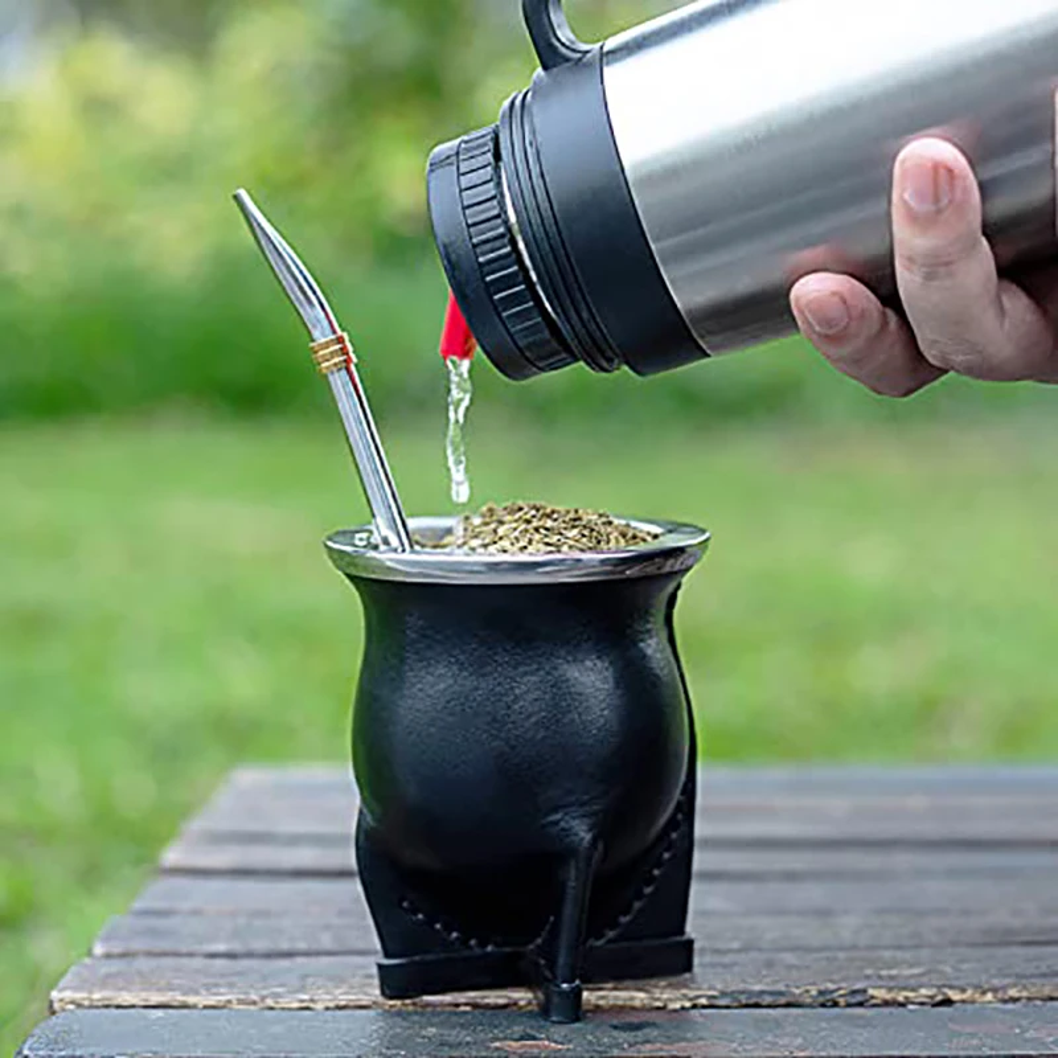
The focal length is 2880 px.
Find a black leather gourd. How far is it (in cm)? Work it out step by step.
Location: (523, 767)
Edge pixels: (515, 561), (550, 1017)
Span in the image = √((550 − 515)² + (1017 − 561)²) = 457 px
Physical span ≈ 10.9 cm
Distance = focal length × physical span / span in the image = 2880 × 10.9 / 457 = 68.7 cm
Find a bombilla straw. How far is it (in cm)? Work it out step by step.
Location: (336, 376)
Edge pixels: (244, 191), (407, 550)
Span in the image = √((407 − 244)² + (550 − 191)²) = 394 px
Physical span ≈ 9.7 cm
Distance = focal length × physical span / span in the image = 2880 × 9.7 / 394 = 70.9 cm
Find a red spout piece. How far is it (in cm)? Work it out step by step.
Location: (456, 335)
Edge pixels: (450, 294), (460, 359)
Span in the image = √((460 − 450)² + (359 − 294)²) = 66 px
Physical span ≈ 1.7 cm
Distance = focal length × physical span / span in the image = 2880 × 1.7 / 66 = 74.2 cm
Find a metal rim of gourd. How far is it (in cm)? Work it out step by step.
Location: (515, 568)
Edge pixels: (329, 557), (705, 552)
Span in the image = √((705 − 329)² + (557 − 552)²) = 376 px
Physical span ≈ 8.8 cm
Distance = focal length × physical span / span in the image = 2880 × 8.8 / 376 = 67.4 cm
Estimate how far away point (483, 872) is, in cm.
69.3
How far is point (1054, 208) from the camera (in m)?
0.689
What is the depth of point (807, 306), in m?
0.698
